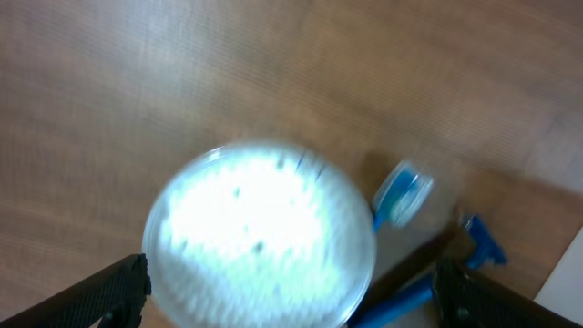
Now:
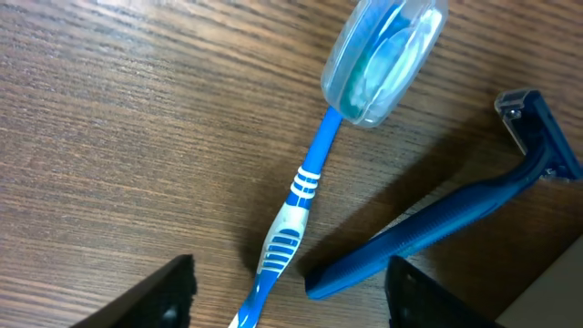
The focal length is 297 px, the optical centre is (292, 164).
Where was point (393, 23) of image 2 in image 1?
[412, 184]
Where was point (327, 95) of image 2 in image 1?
[378, 209]
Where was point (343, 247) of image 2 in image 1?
[373, 301]
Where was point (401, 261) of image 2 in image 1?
on the gripper
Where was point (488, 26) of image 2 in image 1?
[452, 182]
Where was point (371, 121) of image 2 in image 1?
[400, 224]
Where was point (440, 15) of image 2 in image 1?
[431, 183]
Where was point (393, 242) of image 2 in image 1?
[407, 296]
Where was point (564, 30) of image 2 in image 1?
[487, 187]
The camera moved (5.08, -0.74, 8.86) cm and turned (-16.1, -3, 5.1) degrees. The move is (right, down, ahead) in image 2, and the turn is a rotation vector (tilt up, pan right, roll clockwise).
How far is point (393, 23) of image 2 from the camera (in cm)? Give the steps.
In image 1: (412, 184)
Lens distortion: small
Corrected for the turn = (412, 184) rotated by (16.1, 3, -5.1) degrees = (432, 87)
Parallax in y = 87 - 23 = 64 px
Pixels from centre = 87 - 164 = -77 px
Depth = (focal length × move down - pixels from centre × move ahead) / parallax = (297 × (-0.74) - (-77) × 8.86) / 64 = (-219.78 - (-682.22)) / 64 = 462.44 / 64 = 7.2 cm
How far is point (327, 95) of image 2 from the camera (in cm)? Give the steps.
In image 1: (378, 209)
Lens distortion: small
Corrected for the turn = (378, 209) rotated by (16.1, 3, -5.1) degrees = (395, 116)
Parallax in x = 395 - 327 = 68 px
Pixels from centre = 395 - 292 = 103 px
Depth = (focal length × move right - pixels from centre × move ahead) / parallax = (297 × 5.08 - 103 × 8.86) / 68 = (1508.76 - 912.58) / 68 = 596.18 / 68 = 8.8 cm
